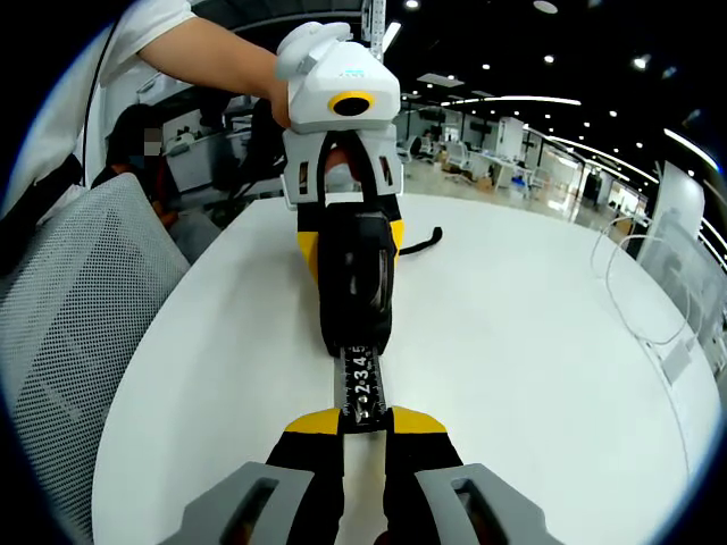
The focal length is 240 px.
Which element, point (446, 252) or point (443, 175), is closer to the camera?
point (446, 252)

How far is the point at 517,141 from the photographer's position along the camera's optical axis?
12.222 feet

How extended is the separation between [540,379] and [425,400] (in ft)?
0.32

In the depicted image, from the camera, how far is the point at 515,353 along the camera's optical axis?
0.530ft

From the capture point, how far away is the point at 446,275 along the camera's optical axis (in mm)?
244

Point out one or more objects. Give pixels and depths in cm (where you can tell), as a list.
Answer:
- black tape measure (354,278): 13.2 cm
- grey mesh chair (80,319)

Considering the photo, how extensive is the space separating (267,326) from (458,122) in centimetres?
587.3

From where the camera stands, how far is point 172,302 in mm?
192

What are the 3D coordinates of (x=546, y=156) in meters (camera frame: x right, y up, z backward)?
(3.823, 2.828, -3.444)

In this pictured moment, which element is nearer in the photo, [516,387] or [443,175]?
[516,387]

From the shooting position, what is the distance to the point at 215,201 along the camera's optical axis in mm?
931

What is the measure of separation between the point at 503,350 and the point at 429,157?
5.12 m

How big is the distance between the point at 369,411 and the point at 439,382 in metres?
0.06

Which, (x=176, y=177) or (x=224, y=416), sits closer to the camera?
(x=224, y=416)

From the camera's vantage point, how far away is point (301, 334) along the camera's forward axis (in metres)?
0.17

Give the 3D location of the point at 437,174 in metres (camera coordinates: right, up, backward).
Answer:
(1.292, 2.087, -3.884)

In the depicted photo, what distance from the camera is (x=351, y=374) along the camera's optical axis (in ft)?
0.43

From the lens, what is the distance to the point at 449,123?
4.21 meters
